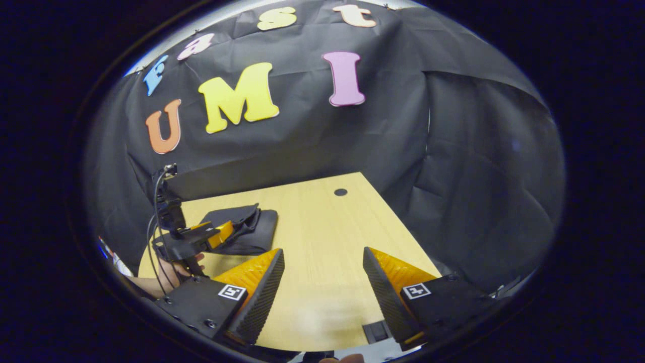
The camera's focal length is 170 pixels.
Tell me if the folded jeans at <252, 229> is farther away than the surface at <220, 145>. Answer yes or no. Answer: no
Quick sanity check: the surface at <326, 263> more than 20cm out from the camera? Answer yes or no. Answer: yes
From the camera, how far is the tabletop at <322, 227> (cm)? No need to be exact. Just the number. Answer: 50
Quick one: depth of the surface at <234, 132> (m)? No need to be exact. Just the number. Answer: 0.60
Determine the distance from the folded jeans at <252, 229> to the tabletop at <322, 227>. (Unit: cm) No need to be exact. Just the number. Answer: 23
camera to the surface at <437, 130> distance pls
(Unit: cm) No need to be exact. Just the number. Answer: 64
